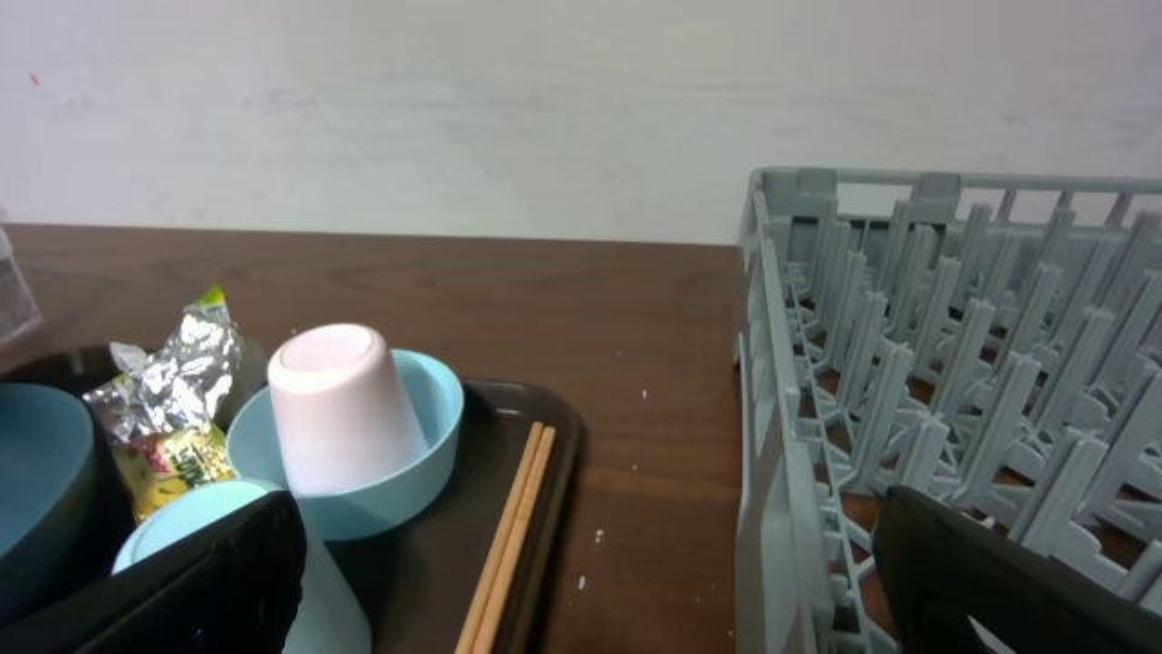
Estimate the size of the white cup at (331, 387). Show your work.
True span ≈ 8.3 cm
Endpoints: (312, 329), (364, 486)
Span in pixels = √((364 − 312)² + (486 − 329)²) = 165 px
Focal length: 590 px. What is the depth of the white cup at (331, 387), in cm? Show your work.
Depth = focal length × true span / span in pixels = 590 × 8.3 / 165 = 29.7 cm
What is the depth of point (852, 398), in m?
0.347
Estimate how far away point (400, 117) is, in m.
0.588
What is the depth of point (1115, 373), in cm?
36.1
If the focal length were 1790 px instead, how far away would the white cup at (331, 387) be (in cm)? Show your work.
Depth = focal length × true span / span in pixels = 1790 × 8.3 / 165 = 90.0 cm
